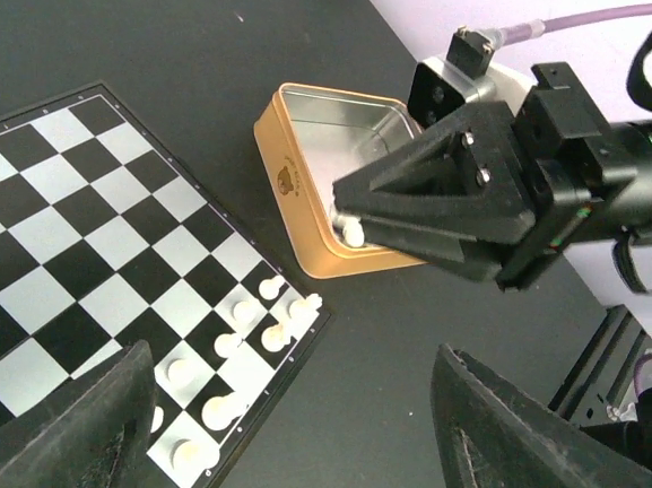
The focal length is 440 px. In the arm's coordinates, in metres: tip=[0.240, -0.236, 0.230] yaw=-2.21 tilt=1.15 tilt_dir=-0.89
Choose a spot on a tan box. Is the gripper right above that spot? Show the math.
Tan box: pixel (295, 200)
Going straight down, the gripper lands at: (117, 470)
Gap right in the image ≈ 0.100 m
Gap up in the image ≈ 0.218 m
Image right, in the arm's axes = (cos(yaw), sin(yaw)) = (cos(-2.21), sin(-2.21)) = (-0.597, -0.803)
Image up, in the arm's axes = (-sin(yaw), cos(yaw)) = (0.803, -0.597)
Move = gap right × image right + gap up × image up = 0.100 × (-0.597, -0.803) + 0.218 × (0.803, -0.597) = (0.115, -0.210) m
New position = tip + move = (0.240, -0.236) + (0.115, -0.210) = (0.355, -0.446) m
Distance to move = √(0.115² + (-0.210)²) = 0.239 m
Lined up (within 0.02 m)? 0.239 ≥ 0.02, so no
